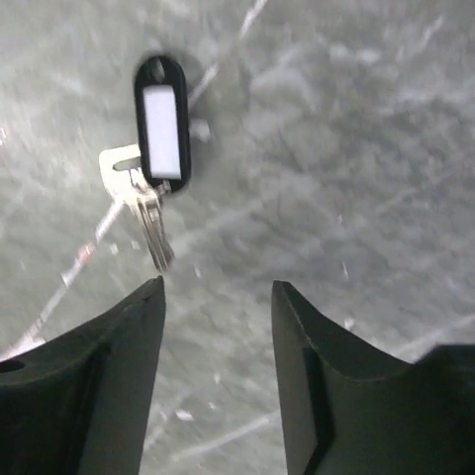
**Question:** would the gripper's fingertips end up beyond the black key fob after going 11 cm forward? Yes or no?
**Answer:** Yes

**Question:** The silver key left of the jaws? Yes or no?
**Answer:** Yes

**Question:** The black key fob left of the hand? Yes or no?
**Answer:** Yes

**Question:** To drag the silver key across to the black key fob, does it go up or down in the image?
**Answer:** Up

